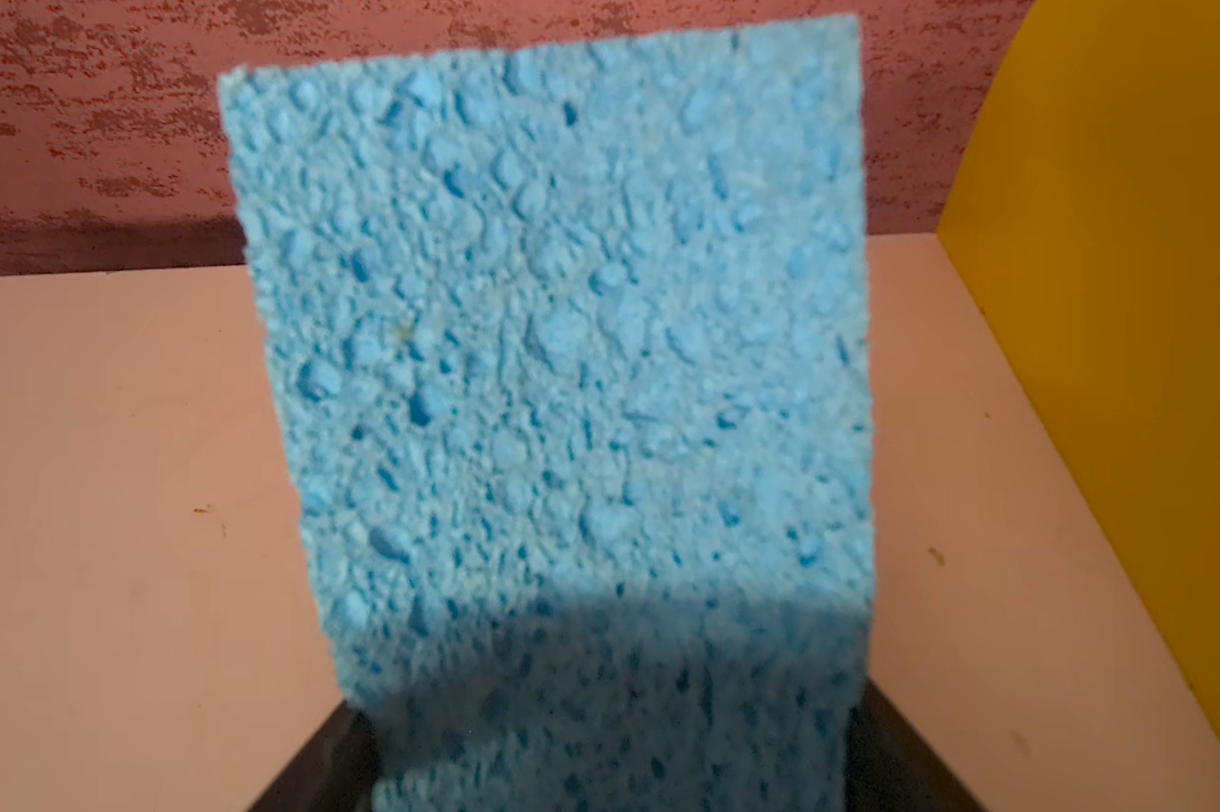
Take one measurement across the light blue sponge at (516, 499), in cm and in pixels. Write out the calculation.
Physical size ≈ 7.3 cm
Edge pixels: (303, 518), (869, 468)
Size in the image = √((869 - 303)² + (518 - 468)²) = 568 px
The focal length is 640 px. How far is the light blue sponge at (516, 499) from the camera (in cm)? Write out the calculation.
Distance = focal length · physical size / size in the image = 640 · 7.3 / 568 = 8.2 cm
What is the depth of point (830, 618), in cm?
8.4
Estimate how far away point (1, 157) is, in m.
0.378
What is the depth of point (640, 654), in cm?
8.4
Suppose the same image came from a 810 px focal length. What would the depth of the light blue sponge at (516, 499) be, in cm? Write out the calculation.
Distance = focal length · physical size / size in the image = 810 · 7.3 / 568 = 10.4 cm
